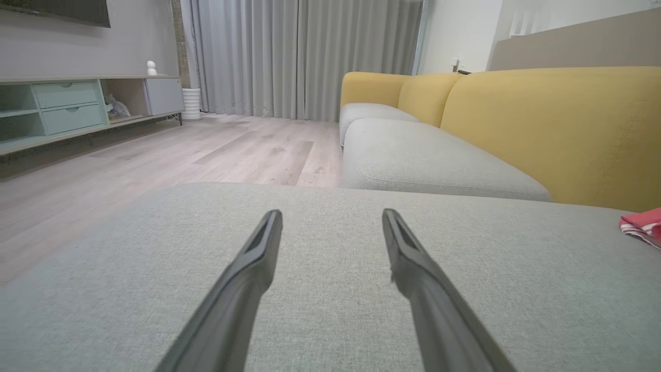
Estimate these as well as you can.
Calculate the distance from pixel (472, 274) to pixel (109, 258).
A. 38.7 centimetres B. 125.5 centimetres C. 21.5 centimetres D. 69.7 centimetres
A
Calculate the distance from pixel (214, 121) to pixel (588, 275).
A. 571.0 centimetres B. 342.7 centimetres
B
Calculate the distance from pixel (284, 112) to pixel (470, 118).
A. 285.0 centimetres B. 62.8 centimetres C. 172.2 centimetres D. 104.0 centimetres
A
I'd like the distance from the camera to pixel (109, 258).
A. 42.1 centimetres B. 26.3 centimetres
B
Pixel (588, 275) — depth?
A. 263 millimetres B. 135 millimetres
A
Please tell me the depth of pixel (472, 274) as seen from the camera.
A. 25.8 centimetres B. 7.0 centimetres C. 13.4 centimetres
A
